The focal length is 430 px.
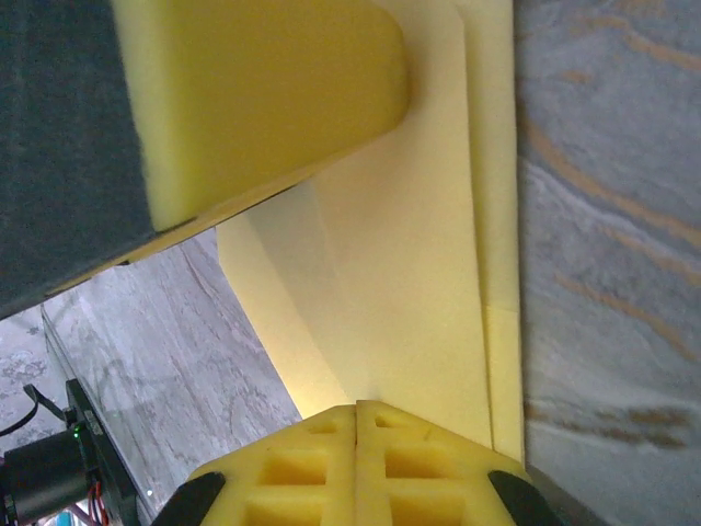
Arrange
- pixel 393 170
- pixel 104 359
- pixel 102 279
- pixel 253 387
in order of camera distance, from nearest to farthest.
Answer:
pixel 393 170 → pixel 253 387 → pixel 102 279 → pixel 104 359

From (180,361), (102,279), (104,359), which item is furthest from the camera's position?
(104,359)

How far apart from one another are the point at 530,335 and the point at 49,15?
7.1cm

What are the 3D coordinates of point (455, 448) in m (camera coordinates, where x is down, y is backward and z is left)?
(0.031, -0.070, -0.017)

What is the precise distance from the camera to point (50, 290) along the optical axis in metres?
0.05

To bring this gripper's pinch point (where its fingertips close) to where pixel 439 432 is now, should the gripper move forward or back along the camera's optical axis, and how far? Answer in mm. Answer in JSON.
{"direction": "back", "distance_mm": 17}

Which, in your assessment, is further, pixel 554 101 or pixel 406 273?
pixel 406 273

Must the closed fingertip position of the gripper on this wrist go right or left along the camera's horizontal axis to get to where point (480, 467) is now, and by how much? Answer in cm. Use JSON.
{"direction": "right", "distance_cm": 1.8}

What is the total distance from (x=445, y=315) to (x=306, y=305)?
0.139ft

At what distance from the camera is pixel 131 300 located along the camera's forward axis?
9.16 inches

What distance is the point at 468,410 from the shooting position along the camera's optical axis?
7.3cm

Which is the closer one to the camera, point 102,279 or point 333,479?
point 333,479

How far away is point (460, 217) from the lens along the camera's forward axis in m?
0.07

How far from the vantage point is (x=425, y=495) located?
0.06 meters

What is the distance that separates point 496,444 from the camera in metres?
0.07

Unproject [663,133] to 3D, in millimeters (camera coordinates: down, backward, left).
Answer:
(-15, -49, -36)

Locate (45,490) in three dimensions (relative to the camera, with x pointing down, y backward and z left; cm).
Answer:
(18.2, -34.0, 24.6)

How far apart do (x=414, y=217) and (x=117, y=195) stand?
0.150 ft

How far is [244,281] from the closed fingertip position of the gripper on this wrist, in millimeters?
57

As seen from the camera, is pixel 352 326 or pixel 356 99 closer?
pixel 356 99

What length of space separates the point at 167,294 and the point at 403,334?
0.14m

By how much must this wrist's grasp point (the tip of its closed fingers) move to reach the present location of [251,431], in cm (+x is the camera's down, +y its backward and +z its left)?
(2.2, -5.2, 3.5)

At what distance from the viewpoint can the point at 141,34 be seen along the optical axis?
4.1cm

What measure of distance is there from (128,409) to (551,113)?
31.0 centimetres

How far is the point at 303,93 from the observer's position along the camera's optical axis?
5.2 cm

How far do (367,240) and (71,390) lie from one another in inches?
18.44

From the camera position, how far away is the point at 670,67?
0.157ft
